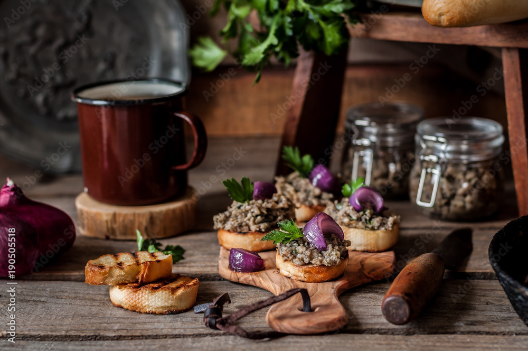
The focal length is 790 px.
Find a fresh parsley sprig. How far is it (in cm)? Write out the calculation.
Pixel: (158, 246)
Edges: (137, 240), (182, 255)
Size in pixels = √((182 − 137)² + (255 − 240)²) = 47 px
Physical size ≈ 4.3 cm
Depth = focal length × physical size ÷ size in pixels = 790 × 4.3 ÷ 47 = 72.3 cm
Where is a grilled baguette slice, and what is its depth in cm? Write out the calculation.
Pixel: (157, 295)
Edges: (110, 299), (197, 291)
Size in pixels = √((197 − 110)² + (299 − 291)²) = 87 px
Physical size ≈ 6.9 cm
Depth = focal length × physical size ÷ size in pixels = 790 × 6.9 ÷ 87 = 62.7 cm
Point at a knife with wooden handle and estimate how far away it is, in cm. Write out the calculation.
Pixel: (424, 277)
Edges: (385, 319), (470, 229)
Size in pixels = √((470 − 385)² + (319 − 229)²) = 124 px
Physical size ≈ 9.5 cm
Depth = focal length × physical size ÷ size in pixels = 790 × 9.5 ÷ 124 = 60.5 cm
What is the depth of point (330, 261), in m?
0.634
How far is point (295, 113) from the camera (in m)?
0.854
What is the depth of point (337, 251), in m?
0.639
